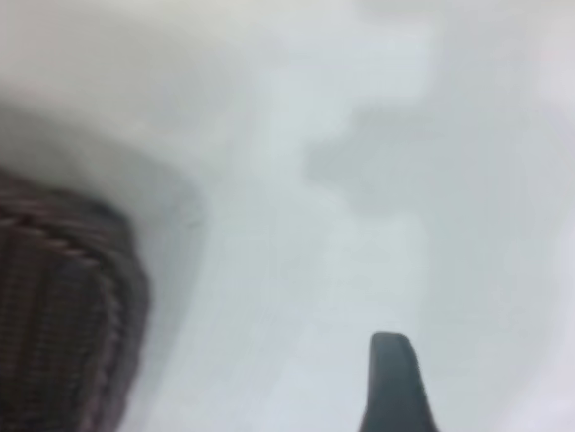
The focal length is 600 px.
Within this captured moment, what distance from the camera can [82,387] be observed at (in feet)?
1.093

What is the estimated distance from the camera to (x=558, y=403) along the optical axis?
344mm

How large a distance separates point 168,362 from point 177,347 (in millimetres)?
11

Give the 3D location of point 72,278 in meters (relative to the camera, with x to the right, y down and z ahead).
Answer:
(-0.115, 0.034, 0.322)

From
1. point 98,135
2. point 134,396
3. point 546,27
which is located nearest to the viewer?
point 546,27

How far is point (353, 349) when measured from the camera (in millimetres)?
341

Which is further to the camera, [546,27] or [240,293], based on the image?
[240,293]

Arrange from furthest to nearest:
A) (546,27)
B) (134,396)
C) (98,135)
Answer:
1. (134,396)
2. (98,135)
3. (546,27)

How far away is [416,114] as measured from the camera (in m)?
0.301

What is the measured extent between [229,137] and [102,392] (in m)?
0.145

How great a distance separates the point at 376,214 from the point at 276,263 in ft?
0.199

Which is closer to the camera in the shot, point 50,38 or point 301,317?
point 50,38

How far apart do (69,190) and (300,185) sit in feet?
0.406

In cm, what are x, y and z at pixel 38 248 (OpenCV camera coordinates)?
(-13.1, 1.7, 31.7)

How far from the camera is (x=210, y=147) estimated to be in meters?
0.313

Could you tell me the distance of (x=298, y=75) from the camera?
0.979 feet

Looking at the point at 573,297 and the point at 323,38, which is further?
the point at 573,297

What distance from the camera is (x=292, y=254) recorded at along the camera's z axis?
32.7cm

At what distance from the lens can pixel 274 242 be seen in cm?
32.6

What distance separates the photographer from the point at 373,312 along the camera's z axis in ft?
1.095

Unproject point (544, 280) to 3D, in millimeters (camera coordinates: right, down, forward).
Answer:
(137, 35, 323)

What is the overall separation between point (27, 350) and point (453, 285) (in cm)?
24.0

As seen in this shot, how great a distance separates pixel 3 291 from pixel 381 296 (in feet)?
0.679
